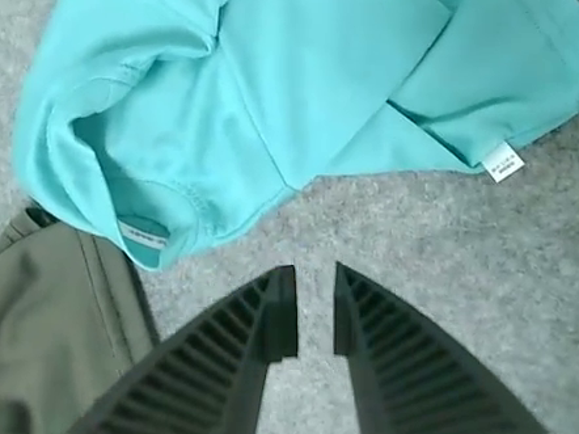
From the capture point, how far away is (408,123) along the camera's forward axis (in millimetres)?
248

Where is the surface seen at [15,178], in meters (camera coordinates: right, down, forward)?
(-0.141, -0.020, 0.317)

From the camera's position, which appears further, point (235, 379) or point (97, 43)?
point (97, 43)

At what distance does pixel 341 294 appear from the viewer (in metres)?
0.123

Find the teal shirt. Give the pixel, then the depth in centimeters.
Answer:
(295, 63), 25.4 centimeters

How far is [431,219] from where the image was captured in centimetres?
26.6

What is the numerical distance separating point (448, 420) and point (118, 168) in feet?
0.757

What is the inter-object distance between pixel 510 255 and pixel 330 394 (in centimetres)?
10.6

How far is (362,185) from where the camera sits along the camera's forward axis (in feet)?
0.892

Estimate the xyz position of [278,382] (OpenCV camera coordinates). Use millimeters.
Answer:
(-5, 79, 290)

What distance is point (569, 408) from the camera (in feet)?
0.848

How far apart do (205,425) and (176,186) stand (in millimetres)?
208

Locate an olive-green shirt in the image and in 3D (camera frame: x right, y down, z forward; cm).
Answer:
(5,353), at (-13.9, 6.7, 30.8)

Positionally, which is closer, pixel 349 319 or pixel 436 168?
pixel 349 319

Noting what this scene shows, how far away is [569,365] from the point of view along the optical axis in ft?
0.845

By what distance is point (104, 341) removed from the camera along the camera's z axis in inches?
11.70

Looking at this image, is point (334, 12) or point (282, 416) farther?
point (282, 416)

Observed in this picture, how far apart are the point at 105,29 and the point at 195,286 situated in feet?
0.418

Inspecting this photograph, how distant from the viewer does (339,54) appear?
0.818 feet
